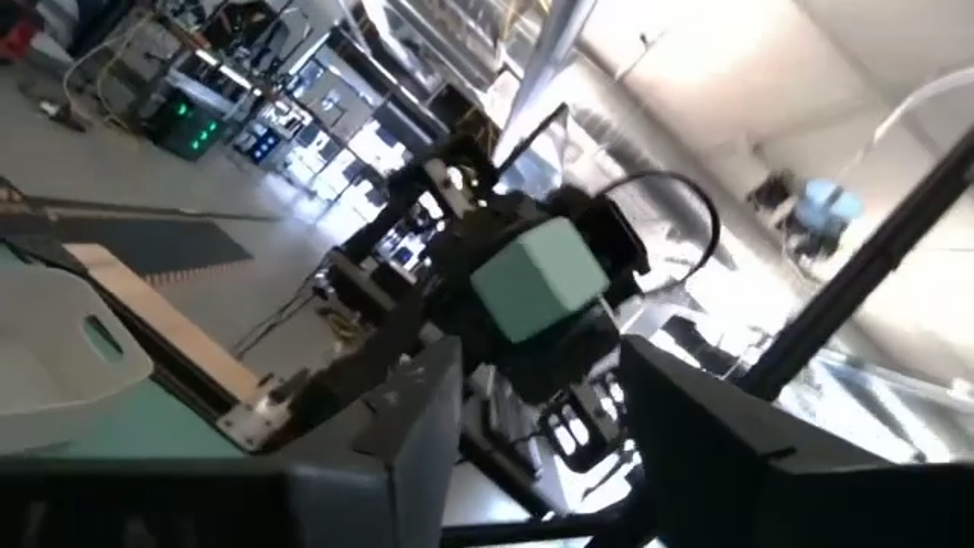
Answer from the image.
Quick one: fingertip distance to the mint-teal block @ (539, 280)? 7 cm
